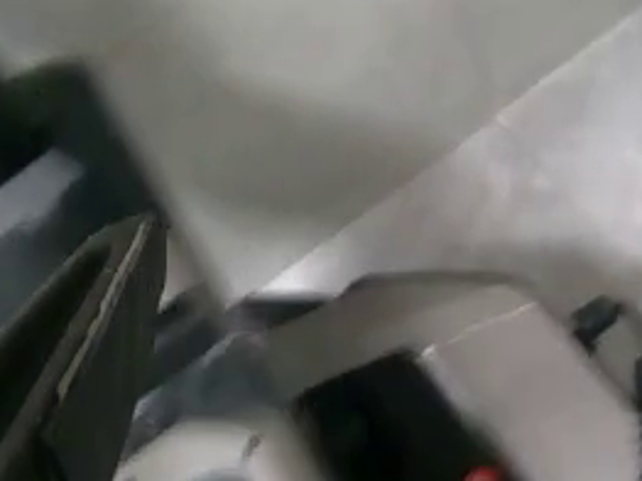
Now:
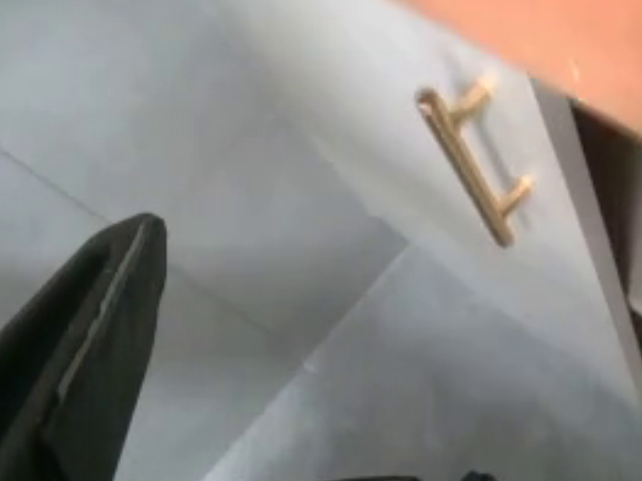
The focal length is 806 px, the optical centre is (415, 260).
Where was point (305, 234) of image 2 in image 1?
out of view
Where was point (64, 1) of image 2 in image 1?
out of view
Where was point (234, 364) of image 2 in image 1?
[425, 80]
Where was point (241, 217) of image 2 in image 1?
out of view
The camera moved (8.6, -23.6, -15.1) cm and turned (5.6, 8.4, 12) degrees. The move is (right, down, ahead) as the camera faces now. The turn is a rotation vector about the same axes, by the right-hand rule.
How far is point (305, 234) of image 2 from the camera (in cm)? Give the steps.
Match in image 1: out of view, so can't triangulate
Depth ≈ 101.2 cm
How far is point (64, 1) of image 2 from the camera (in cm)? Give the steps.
Match in image 1: out of view, so can't triangulate
Depth ≈ 66.5 cm
